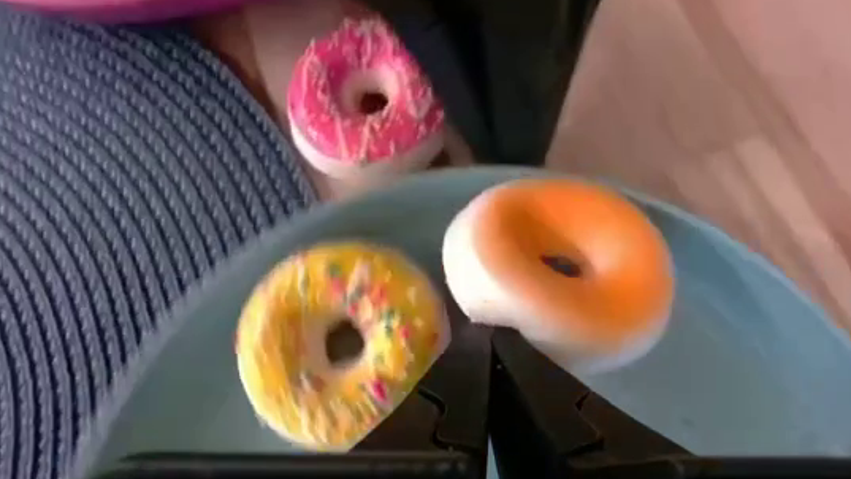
* **required lateral move for the blue plate at pixel [761, 387]:** right
* **depth of the blue plate at pixel [761, 387] (mm):** 131
